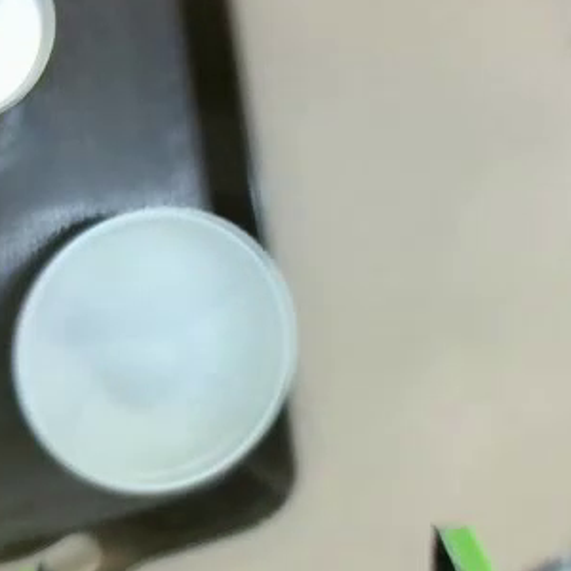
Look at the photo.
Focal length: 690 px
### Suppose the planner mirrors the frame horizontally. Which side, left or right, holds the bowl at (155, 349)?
Right.

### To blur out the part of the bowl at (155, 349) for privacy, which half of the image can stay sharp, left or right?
Right.

